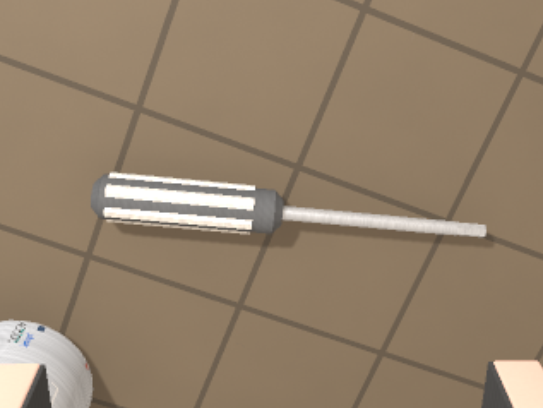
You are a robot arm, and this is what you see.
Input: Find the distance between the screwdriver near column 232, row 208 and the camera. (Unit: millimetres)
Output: approx. 243 millimetres
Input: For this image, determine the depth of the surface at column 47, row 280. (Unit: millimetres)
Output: approx. 268 millimetres
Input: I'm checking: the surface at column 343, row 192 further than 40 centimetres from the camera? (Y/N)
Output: N
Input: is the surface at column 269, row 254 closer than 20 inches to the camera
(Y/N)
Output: Y
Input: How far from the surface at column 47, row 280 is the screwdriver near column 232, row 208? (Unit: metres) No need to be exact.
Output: approx. 0.08 metres
